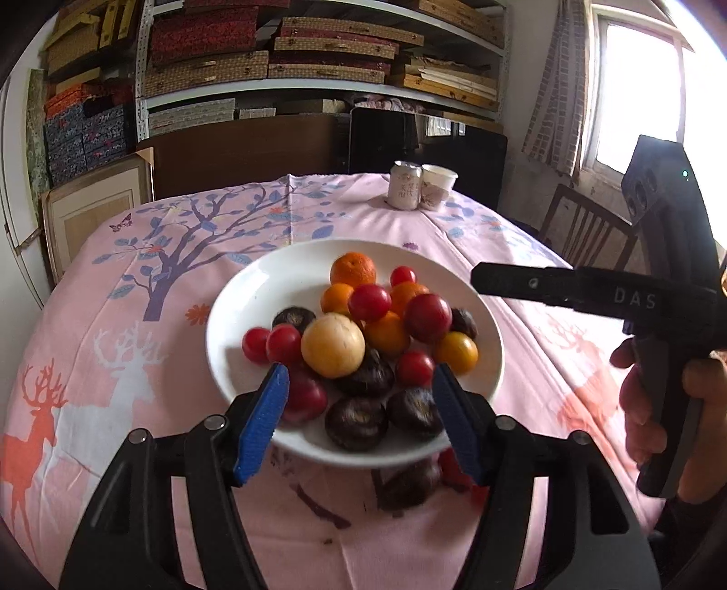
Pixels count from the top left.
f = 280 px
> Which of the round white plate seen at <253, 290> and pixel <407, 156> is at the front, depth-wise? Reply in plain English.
Between the round white plate seen at <253, 290> and pixel <407, 156>, the lens is nearest to the round white plate seen at <253, 290>.
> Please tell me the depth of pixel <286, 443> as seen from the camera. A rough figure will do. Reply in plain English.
The camera sees pixel <286, 443> at a depth of 14 centimeters.
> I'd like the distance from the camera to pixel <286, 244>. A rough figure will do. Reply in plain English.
In this image, the depth of pixel <286, 244> is roughly 39 centimeters.
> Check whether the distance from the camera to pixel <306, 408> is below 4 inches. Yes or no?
No.
